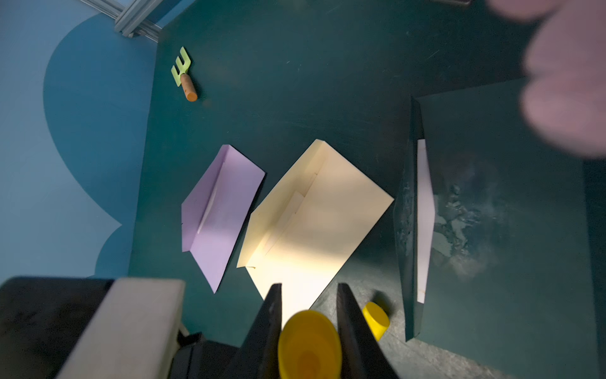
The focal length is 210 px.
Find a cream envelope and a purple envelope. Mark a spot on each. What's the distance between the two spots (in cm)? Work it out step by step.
Cream envelope: pixel (314, 224), depth ≈ 27.6 cm
Purple envelope: pixel (219, 213), depth ≈ 38.9 cm
Offset in the image plane ≈ 16.9 cm
Depth offset = 38.9 - 27.6 = 11.3 cm
Total distance = √(offset in the image plane² + depth offset²) = √(16.9² + 11.3²) = 20.3 cm
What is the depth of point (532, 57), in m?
0.180
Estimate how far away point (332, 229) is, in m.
0.262
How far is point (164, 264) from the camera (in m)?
0.481
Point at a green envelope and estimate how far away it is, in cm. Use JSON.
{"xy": [492, 213], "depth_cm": 18.3}
